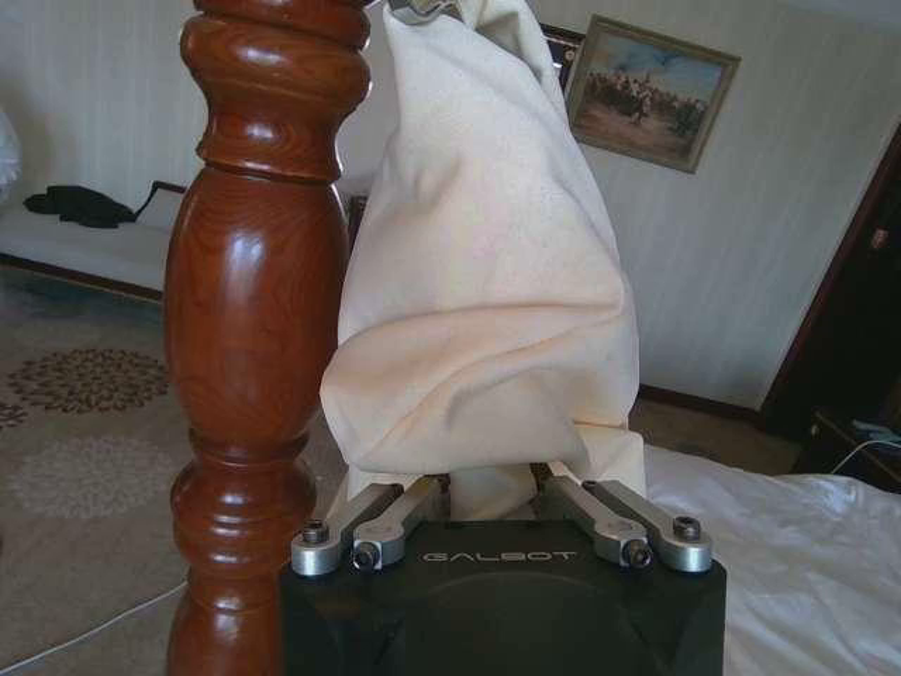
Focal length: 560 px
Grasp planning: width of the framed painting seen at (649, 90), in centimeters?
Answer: About 81 cm.
